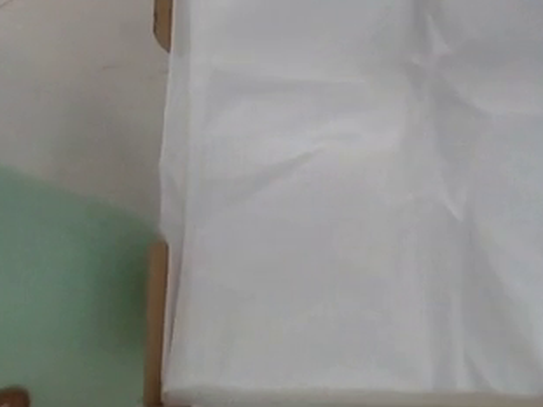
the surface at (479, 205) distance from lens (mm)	220
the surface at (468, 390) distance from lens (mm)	203
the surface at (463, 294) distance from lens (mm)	213
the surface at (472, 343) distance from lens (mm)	207
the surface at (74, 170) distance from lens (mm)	344
